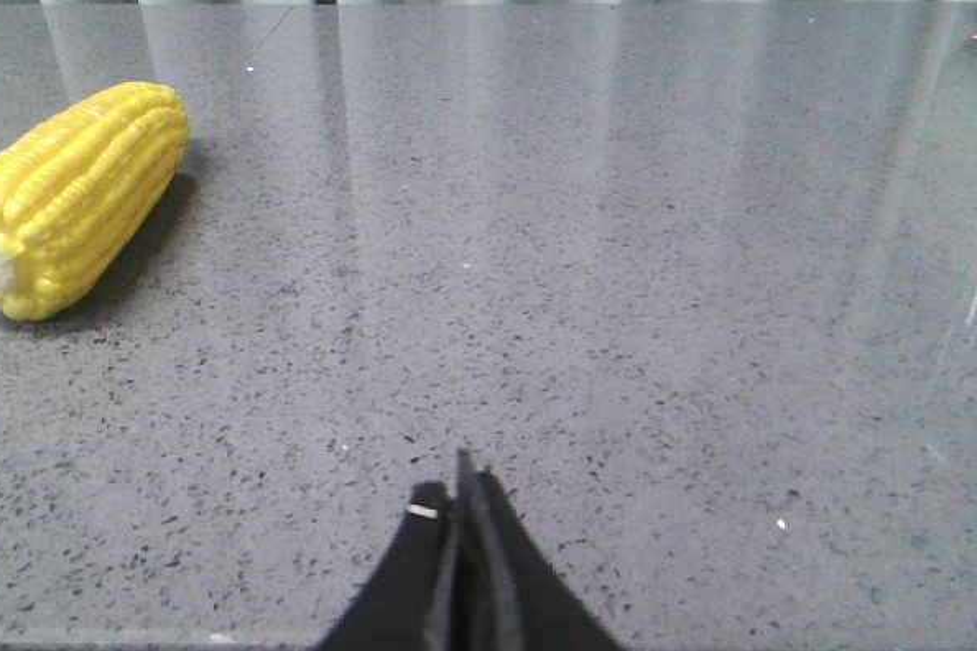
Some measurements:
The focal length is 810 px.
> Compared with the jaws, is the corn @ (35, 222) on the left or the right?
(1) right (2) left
2
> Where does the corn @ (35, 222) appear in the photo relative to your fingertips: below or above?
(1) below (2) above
2
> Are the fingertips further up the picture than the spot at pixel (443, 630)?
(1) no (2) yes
2
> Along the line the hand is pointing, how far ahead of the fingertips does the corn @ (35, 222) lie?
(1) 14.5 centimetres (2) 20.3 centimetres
1
